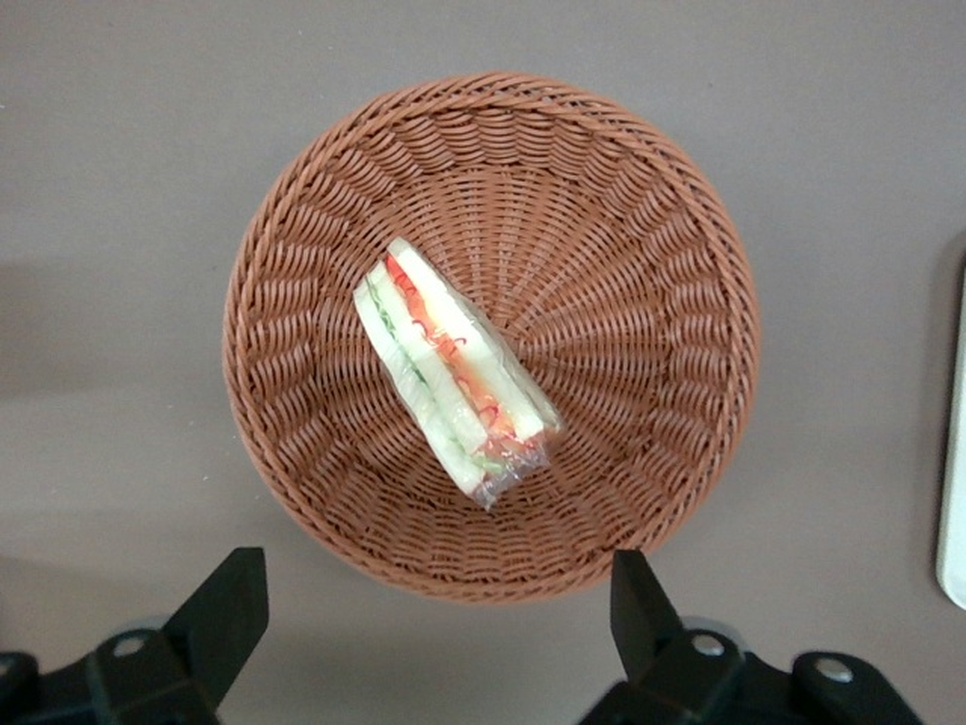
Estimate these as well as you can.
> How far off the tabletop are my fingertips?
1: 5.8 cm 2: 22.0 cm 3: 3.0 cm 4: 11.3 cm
2: 22.0 cm
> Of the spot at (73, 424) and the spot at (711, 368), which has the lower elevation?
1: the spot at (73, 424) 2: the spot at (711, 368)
1: the spot at (73, 424)
